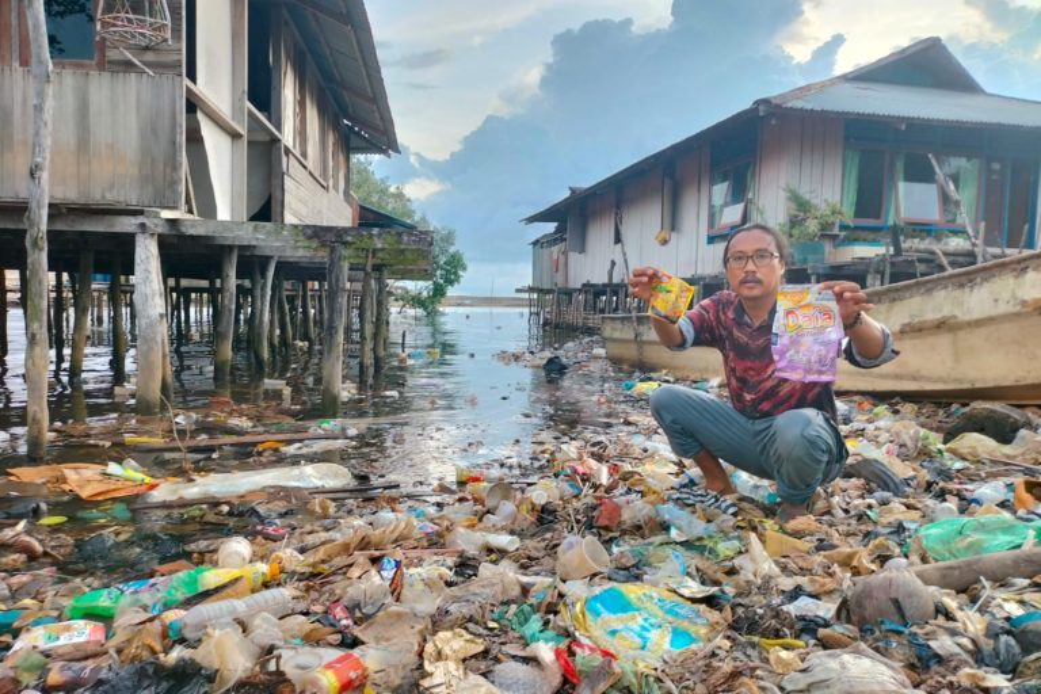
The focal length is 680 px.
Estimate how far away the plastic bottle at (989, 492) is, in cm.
351.6
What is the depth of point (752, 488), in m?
3.952
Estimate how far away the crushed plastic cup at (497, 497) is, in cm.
396.9
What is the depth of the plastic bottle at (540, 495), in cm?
400.4
